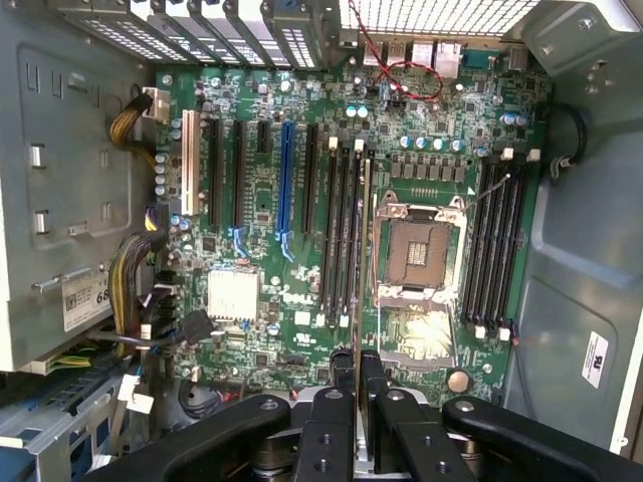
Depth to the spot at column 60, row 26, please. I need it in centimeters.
23.1 cm, roughly.
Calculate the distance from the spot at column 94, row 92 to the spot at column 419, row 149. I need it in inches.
Roughly 9.5 in in a straight line.
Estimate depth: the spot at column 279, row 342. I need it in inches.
Looks like 14.3 in.
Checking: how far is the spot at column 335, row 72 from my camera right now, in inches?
Maybe 12.5 in.
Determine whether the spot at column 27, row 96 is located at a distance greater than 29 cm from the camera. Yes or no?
no
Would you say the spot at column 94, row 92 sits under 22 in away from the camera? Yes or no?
yes
